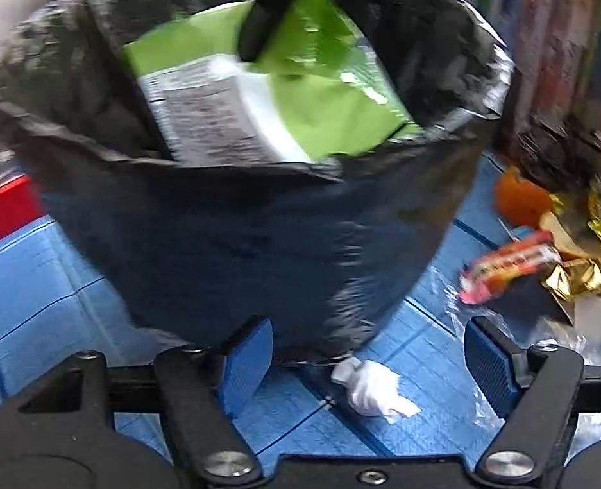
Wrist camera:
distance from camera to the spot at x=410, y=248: 19.3cm.
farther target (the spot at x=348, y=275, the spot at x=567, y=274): The spot at x=567, y=274.
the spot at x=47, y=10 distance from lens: 24.7cm.
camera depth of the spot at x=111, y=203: 15.7cm.
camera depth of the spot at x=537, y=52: 42.4cm.
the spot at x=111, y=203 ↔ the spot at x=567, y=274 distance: 31.4cm.
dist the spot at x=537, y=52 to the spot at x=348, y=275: 38.7cm.
